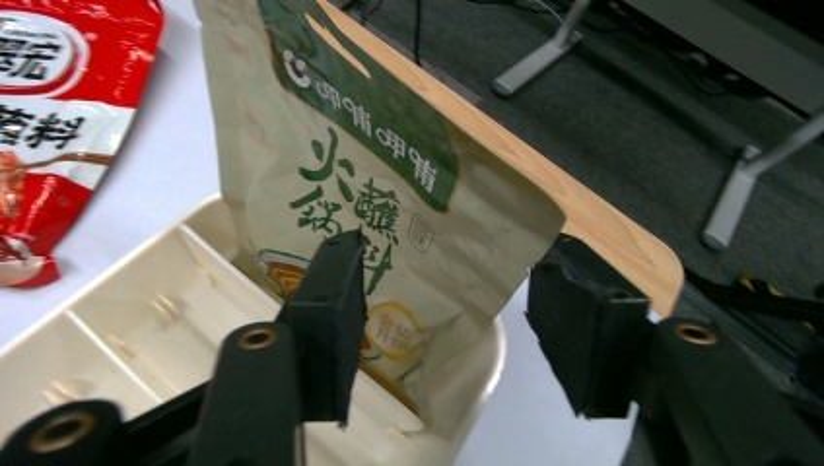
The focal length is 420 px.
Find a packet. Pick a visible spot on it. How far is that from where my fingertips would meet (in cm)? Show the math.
Where the fingertips would meet: at (444, 257), depth: about 11.2 cm
Packet: at (344, 158), depth: about 13.7 cm
Forward = object depth - fingertip depth = 13.7 - 11.2 = 2.5 cm
Right of the fingertips: about -3.0 cm
Down from the fingertips: about -3.1 cm
Total distance = sqrt(forward^2 + right^2 + down^2) = sqrt(2.5^2 + (-3.0)^2 + (-3.1)^2) = 5.0 cm
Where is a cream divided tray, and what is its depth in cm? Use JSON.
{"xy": [125, 344], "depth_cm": 19.4}
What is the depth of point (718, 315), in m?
1.104
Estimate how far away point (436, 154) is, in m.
0.108
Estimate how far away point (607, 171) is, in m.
1.295
